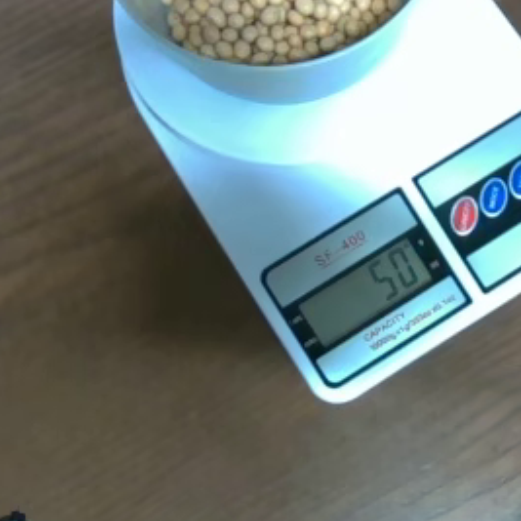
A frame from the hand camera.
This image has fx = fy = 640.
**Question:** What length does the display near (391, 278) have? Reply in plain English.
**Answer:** The physical length of the display near (391, 278) comes to roughly 5.2cm.

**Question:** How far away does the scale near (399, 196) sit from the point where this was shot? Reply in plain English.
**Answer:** The depth of the scale near (399, 196) is 25.6cm.

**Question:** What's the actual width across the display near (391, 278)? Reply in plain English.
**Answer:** The span of the display near (391, 278) from edge to edge is 2.0cm.

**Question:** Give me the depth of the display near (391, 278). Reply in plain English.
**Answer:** From the viewpoint of this photo, the display near (391, 278) is 25.5cm away.

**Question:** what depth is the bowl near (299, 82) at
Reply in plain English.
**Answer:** In this image, the depth of the bowl near (299, 82) is roughly 21.5cm.

